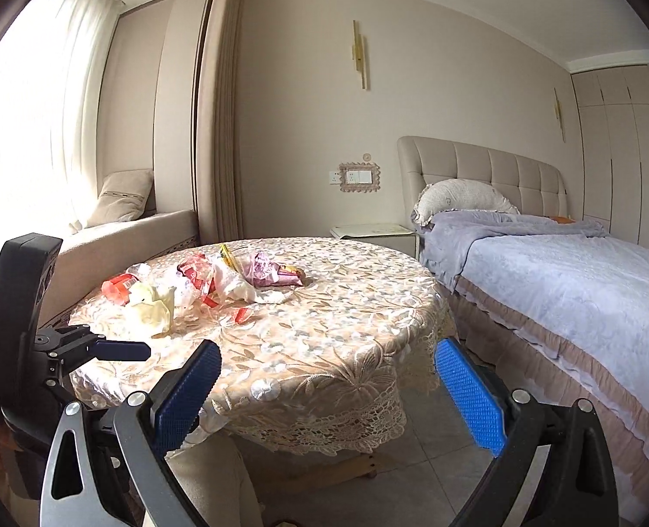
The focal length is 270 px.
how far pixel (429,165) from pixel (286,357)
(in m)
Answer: 1.705
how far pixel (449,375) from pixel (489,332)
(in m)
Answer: 1.031
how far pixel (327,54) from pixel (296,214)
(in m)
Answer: 1.179
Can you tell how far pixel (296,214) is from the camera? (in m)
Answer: 1.711
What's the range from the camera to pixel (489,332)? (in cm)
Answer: 89.7
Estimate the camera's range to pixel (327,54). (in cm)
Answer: 142.1
